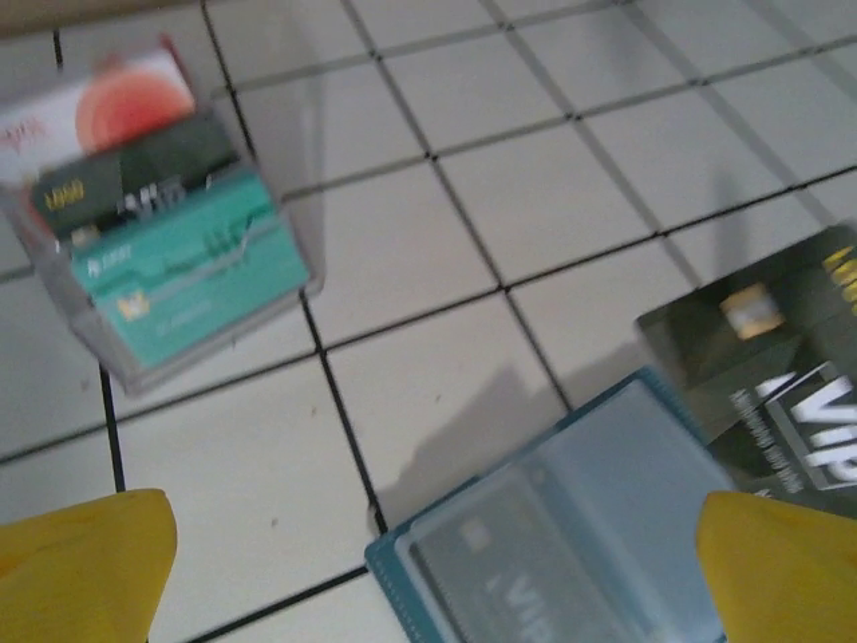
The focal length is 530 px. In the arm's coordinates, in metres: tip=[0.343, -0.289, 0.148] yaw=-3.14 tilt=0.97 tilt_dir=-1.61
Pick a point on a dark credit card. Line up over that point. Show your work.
Dark credit card: at (769, 363)
Spot straight below the gripper: (411, 573)
Gap right in the picture: about 0.082 m
Gap up in the picture: about 0.038 m
Picture right, in the arm's axes = (cos(yaw), sin(yaw)) = (cos(-3.14), sin(-3.14)) = (-1.000, -0.002)
Picture up, in the arm's axes = (-sin(yaw), cos(yaw)) = (0.002, -1.000)
Move = gap right * picture right + gap up * picture up = 0.082 * (-1.000, -0.002) + 0.038 * (0.002, -1.000) = (-0.082, -0.038) m
Goal = tip + move = (0.343, -0.289) + (-0.082, -0.038) = (0.261, -0.327) m
Distance to move = sqrt((-0.082)^2 + (-0.038)^2) = 0.090 m
Lined up before the move (within 0.02 m)? 0.090 >= 0.02, so no
